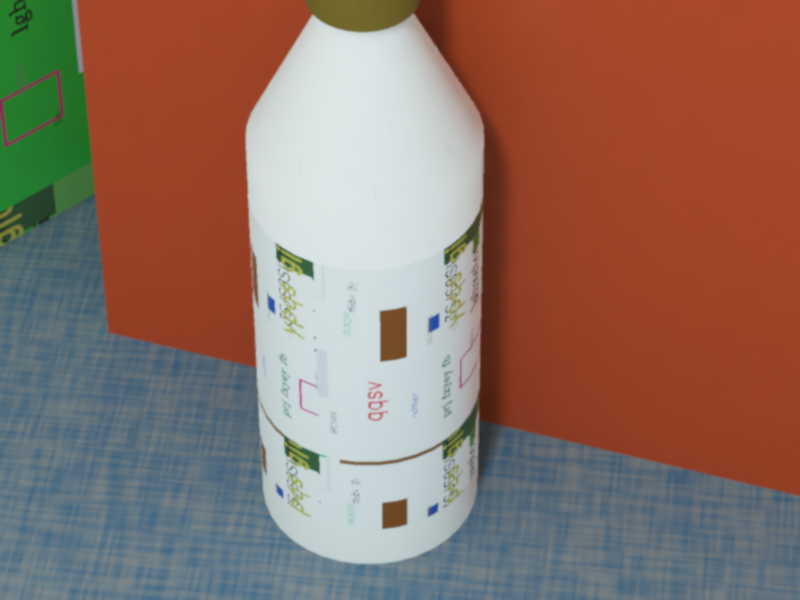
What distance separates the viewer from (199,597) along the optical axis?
92.3 centimetres

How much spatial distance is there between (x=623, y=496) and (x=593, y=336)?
52mm

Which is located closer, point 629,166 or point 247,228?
point 629,166

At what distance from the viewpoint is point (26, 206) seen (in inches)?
40.38

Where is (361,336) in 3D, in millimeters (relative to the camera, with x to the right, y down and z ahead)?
(-10, 10, 866)

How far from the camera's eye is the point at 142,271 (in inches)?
38.43

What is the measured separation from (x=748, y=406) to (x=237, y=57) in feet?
0.593

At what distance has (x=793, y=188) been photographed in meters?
0.869

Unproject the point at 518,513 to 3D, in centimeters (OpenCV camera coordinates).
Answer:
(3.5, 6.3, 94.6)

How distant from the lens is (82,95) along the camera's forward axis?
3.329 feet

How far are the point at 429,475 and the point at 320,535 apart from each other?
4.0 centimetres

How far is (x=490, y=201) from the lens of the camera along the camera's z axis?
909mm

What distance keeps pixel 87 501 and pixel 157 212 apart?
89 mm

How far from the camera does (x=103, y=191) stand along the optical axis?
957 mm

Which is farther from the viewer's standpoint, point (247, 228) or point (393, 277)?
point (247, 228)

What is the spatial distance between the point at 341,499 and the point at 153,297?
0.354 ft

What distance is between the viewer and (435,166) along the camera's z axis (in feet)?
2.746

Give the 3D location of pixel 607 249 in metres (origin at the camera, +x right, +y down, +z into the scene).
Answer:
(0.059, -0.014, 0.907)

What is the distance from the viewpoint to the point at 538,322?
93.6cm

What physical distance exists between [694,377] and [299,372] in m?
0.123

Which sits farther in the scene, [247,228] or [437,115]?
[247,228]
